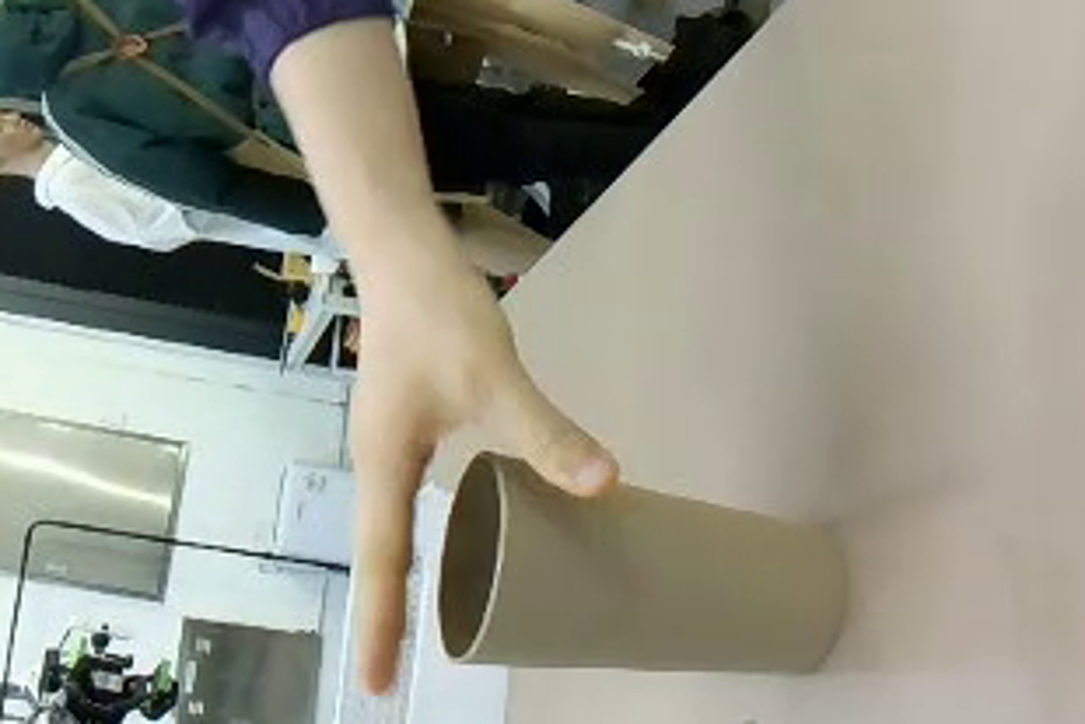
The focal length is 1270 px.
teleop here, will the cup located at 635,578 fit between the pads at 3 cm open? no
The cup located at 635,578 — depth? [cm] Roughly 45.7 cm.
